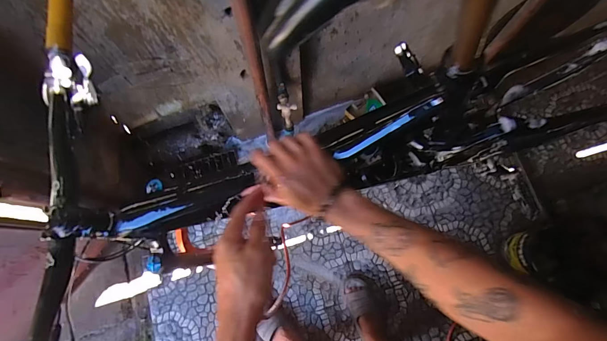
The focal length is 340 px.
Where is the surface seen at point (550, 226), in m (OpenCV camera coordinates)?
(1.049, 0.238, 1.431)

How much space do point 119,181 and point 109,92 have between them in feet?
0.98

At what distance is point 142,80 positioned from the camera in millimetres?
992

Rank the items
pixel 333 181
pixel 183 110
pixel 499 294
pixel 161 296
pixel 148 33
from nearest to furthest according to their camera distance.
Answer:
pixel 499 294 → pixel 333 181 → pixel 148 33 → pixel 183 110 → pixel 161 296

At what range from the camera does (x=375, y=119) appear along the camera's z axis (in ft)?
1.56

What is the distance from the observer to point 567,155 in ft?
4.75

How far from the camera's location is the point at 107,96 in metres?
1.01

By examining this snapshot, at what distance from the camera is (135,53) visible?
0.88m

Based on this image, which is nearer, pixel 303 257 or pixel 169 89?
pixel 169 89

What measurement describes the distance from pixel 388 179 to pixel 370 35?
25.65 inches

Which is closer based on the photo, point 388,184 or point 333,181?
point 333,181

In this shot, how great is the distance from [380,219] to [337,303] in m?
1.04

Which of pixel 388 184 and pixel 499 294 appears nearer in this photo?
pixel 499 294

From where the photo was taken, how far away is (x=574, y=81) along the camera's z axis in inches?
60.21

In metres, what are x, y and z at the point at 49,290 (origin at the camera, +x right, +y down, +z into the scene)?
(-0.353, 0.167, 0.467)

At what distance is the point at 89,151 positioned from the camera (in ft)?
3.33

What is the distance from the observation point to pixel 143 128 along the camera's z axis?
4.026 ft

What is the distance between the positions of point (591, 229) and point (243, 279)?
1.50m

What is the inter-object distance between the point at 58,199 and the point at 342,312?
1118 mm

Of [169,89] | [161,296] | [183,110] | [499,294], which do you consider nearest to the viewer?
[499,294]

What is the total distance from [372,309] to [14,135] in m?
1.24

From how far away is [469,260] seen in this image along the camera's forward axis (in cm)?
34.4

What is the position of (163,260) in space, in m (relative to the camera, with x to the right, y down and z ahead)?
(-0.269, 0.173, 0.645)
